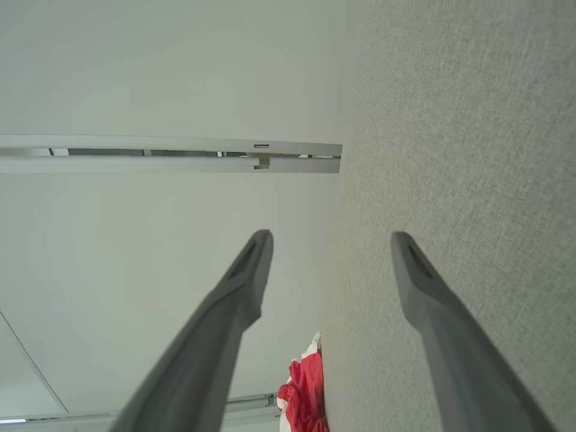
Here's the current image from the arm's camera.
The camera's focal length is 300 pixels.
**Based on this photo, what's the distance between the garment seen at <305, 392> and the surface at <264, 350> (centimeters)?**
53.0

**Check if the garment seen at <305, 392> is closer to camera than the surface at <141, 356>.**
Yes

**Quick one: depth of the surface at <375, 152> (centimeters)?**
26.2

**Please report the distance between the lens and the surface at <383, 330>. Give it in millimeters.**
255

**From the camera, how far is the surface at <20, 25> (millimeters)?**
585

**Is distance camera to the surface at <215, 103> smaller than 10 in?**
No

